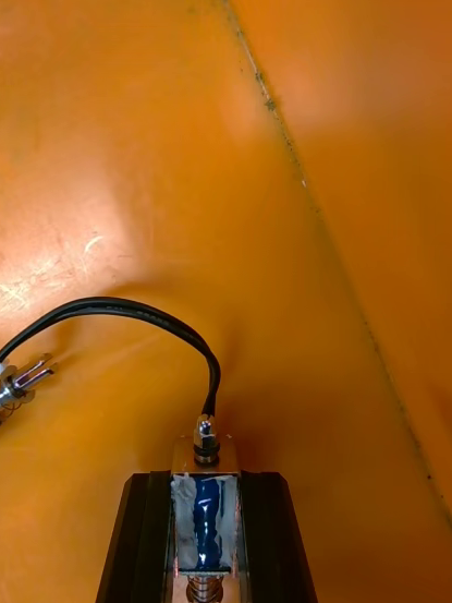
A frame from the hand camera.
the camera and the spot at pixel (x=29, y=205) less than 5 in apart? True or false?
True.
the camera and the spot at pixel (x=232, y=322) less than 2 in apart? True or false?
False.
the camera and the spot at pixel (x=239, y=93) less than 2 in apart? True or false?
False.
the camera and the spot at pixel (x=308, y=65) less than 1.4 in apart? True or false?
False.
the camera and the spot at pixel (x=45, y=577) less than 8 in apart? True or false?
True.
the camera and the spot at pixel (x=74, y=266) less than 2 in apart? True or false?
False.
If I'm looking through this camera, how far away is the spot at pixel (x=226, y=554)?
3.8 in.
